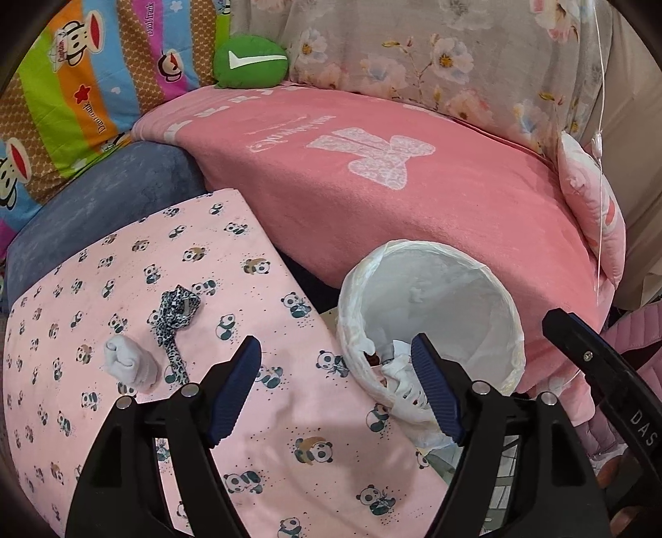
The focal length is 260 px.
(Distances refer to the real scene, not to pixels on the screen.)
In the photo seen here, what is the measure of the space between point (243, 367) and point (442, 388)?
0.077 m

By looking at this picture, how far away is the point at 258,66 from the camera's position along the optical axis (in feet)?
2.610

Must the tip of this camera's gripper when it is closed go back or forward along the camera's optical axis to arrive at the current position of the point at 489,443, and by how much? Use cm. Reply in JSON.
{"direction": "back", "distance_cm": 8.1}

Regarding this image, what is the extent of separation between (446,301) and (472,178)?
0.270m

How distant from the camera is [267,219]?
53.1 cm

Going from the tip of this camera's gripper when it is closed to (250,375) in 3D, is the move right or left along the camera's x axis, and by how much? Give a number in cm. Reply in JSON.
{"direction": "left", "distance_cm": 3.7}

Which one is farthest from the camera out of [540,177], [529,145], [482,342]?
[529,145]

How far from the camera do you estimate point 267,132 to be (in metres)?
0.493

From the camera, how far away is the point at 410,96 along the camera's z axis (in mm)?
763

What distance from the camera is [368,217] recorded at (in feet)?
1.285

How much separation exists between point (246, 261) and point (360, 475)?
280mm

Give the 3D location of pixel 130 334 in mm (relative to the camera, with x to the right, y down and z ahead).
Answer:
(-252, 77, 227)

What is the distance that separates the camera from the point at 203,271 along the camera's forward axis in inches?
11.87

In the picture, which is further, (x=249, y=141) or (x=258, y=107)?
(x=258, y=107)

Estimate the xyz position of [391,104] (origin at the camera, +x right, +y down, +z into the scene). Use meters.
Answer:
(0.193, -0.597, 0.754)

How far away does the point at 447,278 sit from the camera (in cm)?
37.1

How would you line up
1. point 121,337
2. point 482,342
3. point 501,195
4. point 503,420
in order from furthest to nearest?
point 501,195, point 482,342, point 121,337, point 503,420

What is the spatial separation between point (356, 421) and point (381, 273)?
0.199 meters

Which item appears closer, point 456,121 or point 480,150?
point 480,150

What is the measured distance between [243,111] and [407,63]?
0.592 metres

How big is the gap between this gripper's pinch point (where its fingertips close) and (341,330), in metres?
0.123

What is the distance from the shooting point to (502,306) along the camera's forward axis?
30.3 cm

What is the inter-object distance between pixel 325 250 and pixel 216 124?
1.507 ft

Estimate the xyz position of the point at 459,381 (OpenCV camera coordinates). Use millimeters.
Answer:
(44, 40, 78)

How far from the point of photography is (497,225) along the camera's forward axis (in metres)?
0.365

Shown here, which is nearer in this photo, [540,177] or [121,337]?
[121,337]

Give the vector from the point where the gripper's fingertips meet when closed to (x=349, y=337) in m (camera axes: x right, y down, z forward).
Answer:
(0.012, 0.029, 0.113)
